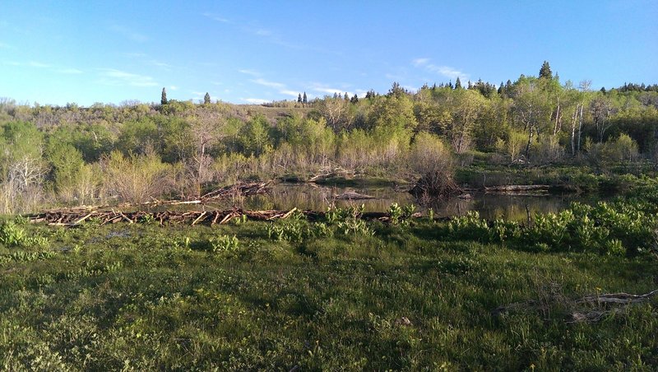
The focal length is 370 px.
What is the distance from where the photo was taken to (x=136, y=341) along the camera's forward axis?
466 cm

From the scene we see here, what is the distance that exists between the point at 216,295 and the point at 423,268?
14.6ft

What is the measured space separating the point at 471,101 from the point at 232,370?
241 feet

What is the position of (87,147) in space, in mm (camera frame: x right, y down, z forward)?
(-44507, -7051, 67875)

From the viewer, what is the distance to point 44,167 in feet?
138

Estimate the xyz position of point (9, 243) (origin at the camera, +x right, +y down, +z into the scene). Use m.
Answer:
(-11.63, 2.08, 13.40)

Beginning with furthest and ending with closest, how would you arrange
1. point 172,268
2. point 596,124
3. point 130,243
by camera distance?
point 596,124 > point 130,243 > point 172,268

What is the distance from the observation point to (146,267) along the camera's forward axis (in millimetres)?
10031

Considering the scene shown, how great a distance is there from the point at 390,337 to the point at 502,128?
76950 millimetres

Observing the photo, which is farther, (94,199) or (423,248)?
(94,199)

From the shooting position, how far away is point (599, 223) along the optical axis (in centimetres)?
1230

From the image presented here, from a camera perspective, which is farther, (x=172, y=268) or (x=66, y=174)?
(x=66, y=174)

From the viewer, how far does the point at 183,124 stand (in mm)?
64375

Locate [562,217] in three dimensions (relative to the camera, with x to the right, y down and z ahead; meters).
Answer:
(7.96, 1.08, 12.56)

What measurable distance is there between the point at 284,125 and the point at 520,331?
74.4m

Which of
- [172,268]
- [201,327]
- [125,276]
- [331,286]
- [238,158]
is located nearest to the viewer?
[201,327]

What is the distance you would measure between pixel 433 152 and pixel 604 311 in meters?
40.1

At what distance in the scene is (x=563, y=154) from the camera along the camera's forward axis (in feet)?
163

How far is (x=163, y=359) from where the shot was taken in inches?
167

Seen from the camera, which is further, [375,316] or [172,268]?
[172,268]

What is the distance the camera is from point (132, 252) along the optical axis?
12.3 m

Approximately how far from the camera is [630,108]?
70438 millimetres

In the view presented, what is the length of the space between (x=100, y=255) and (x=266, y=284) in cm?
785
